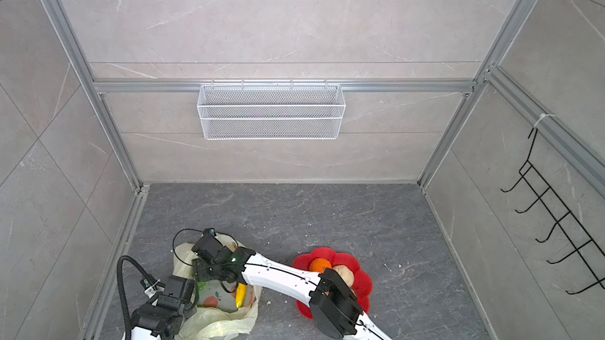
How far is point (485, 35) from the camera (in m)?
0.836
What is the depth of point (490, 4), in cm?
78.2
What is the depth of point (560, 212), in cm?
70.6
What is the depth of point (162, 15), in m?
0.797
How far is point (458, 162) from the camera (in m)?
1.063
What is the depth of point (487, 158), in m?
0.926
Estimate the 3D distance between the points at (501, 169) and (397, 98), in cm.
37.2
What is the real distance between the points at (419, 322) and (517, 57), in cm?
78.2
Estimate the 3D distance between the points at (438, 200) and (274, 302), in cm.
78.1
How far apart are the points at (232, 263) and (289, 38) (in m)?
0.631
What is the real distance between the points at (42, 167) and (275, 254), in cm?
70.0
